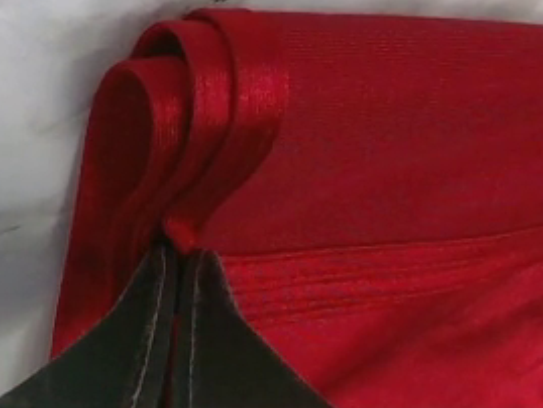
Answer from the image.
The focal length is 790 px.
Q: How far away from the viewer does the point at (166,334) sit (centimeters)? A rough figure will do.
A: 10
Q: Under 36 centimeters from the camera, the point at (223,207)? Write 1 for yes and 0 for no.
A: 1
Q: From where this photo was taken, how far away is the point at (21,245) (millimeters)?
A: 135
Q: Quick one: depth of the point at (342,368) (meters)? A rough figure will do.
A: 0.21
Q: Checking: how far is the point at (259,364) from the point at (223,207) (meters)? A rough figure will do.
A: 0.06
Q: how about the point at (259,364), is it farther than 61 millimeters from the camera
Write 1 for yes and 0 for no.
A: 1
